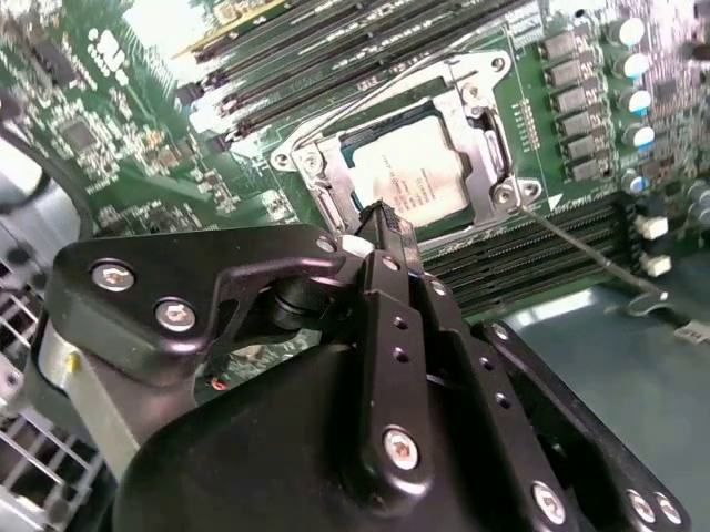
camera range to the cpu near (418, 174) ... 7.2 in.
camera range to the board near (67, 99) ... 7.0 in.
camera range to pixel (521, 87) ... 6.8 in.
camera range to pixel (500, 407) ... 3.3 in.
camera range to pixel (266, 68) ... 6.6 in.
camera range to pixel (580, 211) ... 7.8 in.
